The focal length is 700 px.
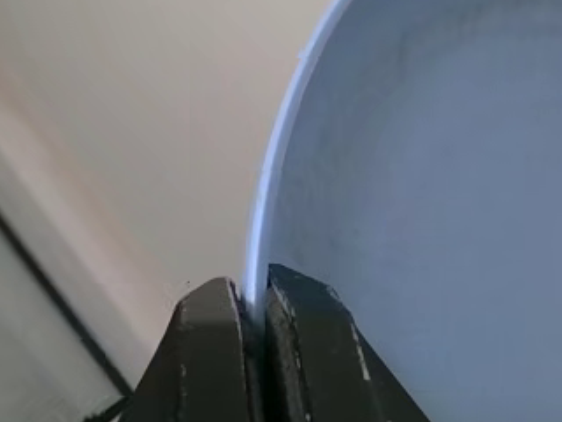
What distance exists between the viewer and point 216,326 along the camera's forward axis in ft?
0.25

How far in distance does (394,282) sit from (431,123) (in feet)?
0.10

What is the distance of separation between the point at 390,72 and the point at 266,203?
0.05 meters

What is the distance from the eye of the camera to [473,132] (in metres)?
0.14

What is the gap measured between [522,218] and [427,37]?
41 millimetres

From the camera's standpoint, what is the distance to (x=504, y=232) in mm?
143

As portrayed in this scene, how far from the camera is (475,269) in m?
0.14

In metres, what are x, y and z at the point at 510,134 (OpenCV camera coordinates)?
(0.046, -0.015, 0.149)

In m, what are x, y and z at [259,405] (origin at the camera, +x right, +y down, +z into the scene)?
(-0.002, 0.020, 0.071)

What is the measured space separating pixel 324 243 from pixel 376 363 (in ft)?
0.15

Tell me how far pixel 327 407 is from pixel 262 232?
0.03 meters

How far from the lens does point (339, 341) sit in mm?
76

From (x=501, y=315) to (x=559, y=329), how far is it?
1.3cm

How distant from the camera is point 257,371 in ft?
0.26

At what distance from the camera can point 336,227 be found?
12.3cm

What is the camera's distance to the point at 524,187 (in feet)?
0.48

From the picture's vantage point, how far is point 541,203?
14.9cm

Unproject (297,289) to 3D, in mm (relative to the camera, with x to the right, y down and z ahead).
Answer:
(2, 10, 85)
